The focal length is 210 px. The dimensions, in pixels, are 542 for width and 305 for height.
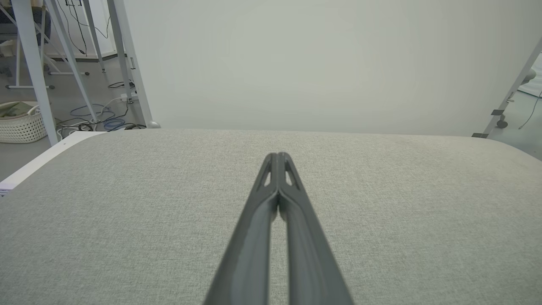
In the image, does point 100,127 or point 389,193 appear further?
point 100,127

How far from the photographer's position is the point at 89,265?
0.660 ft

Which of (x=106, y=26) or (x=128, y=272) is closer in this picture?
(x=128, y=272)

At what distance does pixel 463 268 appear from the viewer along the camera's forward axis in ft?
0.704

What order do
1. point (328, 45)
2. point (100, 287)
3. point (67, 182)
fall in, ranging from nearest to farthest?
point (100, 287)
point (67, 182)
point (328, 45)

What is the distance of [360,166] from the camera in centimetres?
35.8

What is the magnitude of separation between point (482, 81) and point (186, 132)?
87.9 centimetres

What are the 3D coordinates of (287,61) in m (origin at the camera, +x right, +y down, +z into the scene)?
(0.051, -0.249, 0.605)

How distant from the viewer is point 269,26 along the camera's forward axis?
558mm

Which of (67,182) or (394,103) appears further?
(394,103)

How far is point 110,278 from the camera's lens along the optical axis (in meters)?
0.193

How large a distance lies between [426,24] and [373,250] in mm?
627

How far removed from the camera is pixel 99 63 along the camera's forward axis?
2266mm

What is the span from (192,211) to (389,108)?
0.675m

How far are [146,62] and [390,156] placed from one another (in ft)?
2.308

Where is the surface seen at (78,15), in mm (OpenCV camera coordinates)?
(-1865, -1271, 1896)

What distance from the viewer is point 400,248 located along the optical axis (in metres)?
0.231

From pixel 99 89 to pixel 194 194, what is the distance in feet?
6.643

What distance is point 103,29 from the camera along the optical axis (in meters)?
2.139

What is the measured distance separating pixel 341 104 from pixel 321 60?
6.18 inches

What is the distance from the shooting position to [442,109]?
66.8 cm

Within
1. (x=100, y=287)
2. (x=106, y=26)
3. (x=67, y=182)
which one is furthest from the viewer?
(x=106, y=26)

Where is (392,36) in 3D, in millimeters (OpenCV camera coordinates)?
(339, -304, 559)
